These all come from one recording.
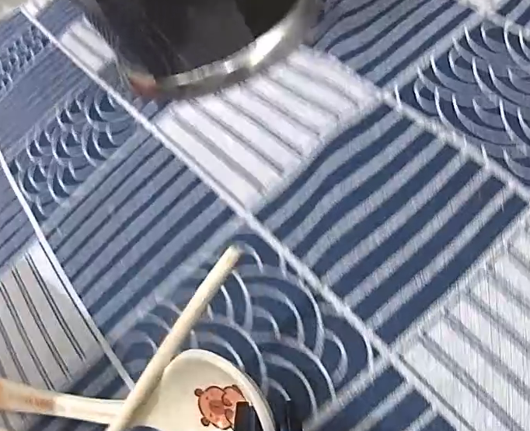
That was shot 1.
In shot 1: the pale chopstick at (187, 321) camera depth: 16 cm
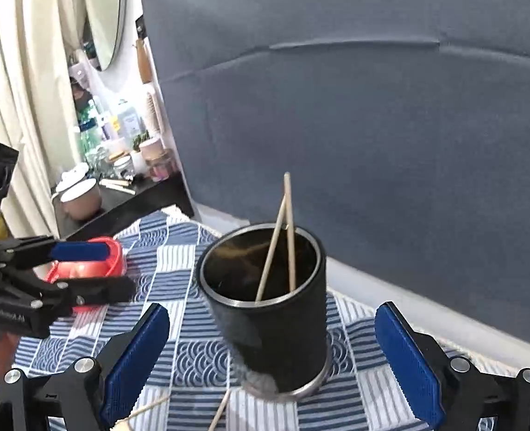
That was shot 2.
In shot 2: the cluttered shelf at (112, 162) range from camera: 79 cm
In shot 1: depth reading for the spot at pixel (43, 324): 19 cm
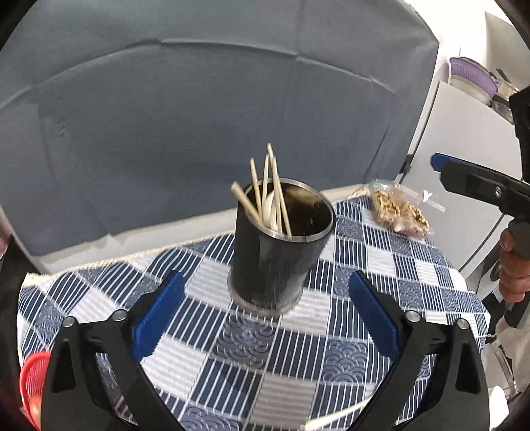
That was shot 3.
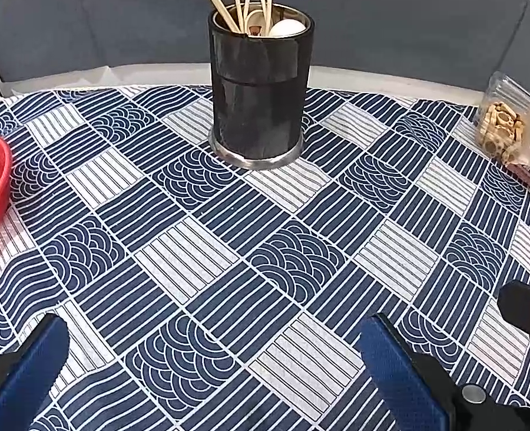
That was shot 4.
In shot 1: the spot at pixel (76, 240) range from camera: 20 cm
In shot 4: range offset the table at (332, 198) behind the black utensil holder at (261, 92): 6 cm
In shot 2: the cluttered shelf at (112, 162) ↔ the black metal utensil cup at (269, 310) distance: 81 cm
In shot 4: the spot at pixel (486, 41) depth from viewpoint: 48 cm
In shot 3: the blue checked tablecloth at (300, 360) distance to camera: 23 cm
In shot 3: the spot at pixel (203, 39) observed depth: 19 cm
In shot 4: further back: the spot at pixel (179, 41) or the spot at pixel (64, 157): The spot at pixel (179, 41)
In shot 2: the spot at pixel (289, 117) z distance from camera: 36 cm
